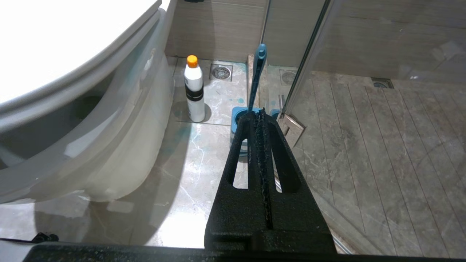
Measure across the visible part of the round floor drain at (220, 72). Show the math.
Actual size ≈ 8.5 cm
Opposite edges: (212, 72), (230, 72)
Size in pixels = 230 − 212 = 18 px
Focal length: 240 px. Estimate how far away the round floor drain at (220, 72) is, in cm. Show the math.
Distance from the camera = focal length × actual size / size in pixels = 240 × 8.5 / 18 = 113.3 cm
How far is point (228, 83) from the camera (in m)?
1.039
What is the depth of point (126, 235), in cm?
67.6
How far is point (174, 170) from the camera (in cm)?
79.2
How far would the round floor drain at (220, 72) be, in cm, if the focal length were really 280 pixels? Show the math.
Distance from the camera = focal length × actual size / size in pixels = 280 × 8.5 / 18 = 132.2 cm
